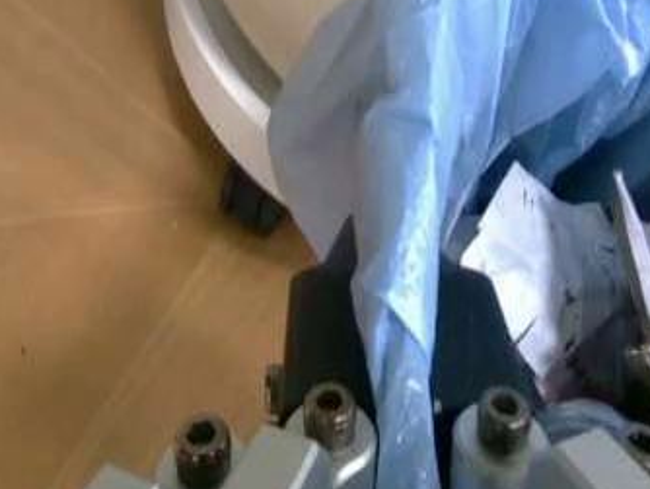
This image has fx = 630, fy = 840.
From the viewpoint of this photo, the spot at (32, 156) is 497 mm away.
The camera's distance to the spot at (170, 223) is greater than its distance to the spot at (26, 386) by 75 mm.
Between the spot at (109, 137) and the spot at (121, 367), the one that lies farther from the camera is the spot at (109, 137).
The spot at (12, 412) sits 423 mm from the camera.
